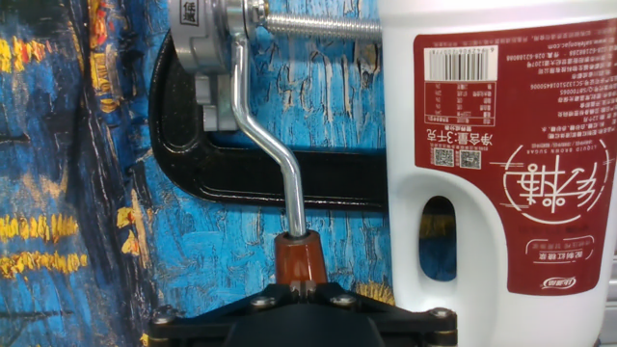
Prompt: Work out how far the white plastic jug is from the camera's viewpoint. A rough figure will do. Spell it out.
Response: One hundred ninety-eight millimetres

